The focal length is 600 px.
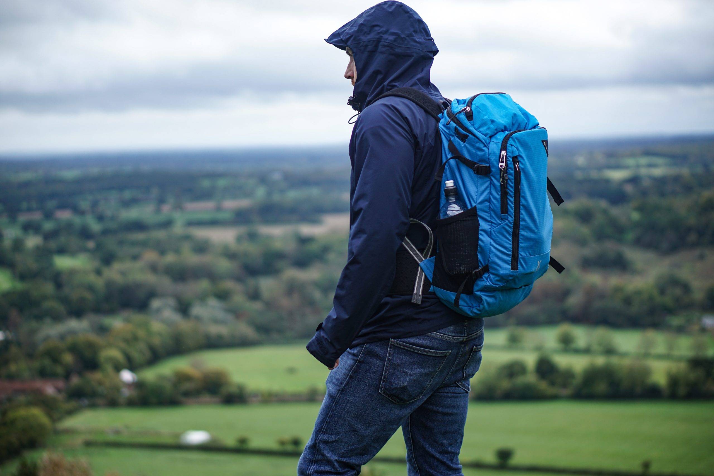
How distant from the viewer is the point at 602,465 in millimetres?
36844

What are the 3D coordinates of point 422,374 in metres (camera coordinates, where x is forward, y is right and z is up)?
(2.46, 0.27, -0.56)

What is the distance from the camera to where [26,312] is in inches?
2810

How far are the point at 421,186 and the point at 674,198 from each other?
69.3 metres

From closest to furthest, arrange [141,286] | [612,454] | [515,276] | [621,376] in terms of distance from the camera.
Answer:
[515,276] → [612,454] → [621,376] → [141,286]

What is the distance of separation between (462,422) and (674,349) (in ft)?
196

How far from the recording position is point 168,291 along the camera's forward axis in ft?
255

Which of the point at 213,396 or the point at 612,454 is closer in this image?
the point at 612,454

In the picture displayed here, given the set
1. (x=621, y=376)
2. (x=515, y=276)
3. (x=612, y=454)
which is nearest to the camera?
(x=515, y=276)

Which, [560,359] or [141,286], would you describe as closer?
[560,359]

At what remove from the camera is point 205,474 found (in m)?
37.1

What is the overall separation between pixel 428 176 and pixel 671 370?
50980mm

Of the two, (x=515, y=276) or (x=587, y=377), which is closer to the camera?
(x=515, y=276)

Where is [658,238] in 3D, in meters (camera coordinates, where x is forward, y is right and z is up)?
(67.31, 33.82, -0.06)

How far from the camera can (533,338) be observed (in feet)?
187

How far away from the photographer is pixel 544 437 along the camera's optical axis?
40.7m

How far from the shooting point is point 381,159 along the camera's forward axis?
2.29 meters

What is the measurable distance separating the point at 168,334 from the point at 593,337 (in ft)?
139

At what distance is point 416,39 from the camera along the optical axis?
8.58 ft

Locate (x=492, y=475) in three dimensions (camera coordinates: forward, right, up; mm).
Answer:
(34312, 7716, -13585)

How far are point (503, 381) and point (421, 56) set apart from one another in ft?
154

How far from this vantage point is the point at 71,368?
193 ft

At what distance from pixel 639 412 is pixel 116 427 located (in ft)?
129
